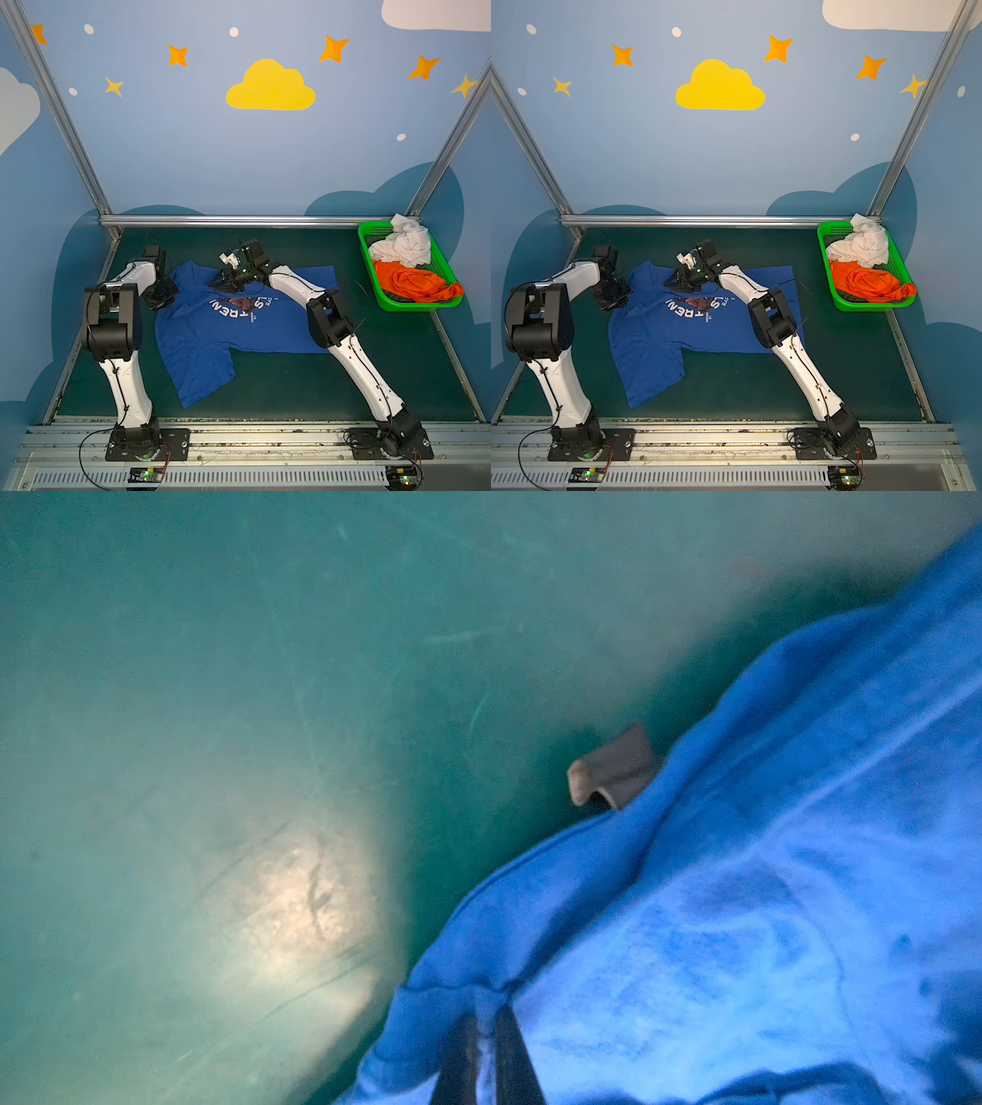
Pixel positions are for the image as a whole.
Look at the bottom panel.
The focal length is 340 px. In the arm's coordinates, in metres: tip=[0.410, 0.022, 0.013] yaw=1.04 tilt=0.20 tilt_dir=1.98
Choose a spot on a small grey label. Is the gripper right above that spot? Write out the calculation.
Small grey label: at (612, 773)
Where the gripper would land: (482, 983)
Error right in the picture: about 0.028 m
Error up in the picture: about 0.059 m
Picture right, in the arm's axes = (cos(yaw), sin(yaw)) = (cos(1.04), sin(1.04)) = (0.506, 0.862)
Picture up, in the arm's axes = (-sin(yaw), cos(yaw)) = (-0.862, 0.506)
Move = error right * picture right + error up * picture up = 0.028 * (0.506, 0.862) + 0.059 * (-0.862, 0.506) = (-0.037, 0.054) m
Target = tip + move = (0.410, 0.022) + (-0.037, 0.054) = (0.373, 0.076) m
Length of the move = sqrt((-0.037)^2 + 0.054^2) = 0.065 m
Lined up (within 0.02 m)? 0.065 >= 0.02, so no
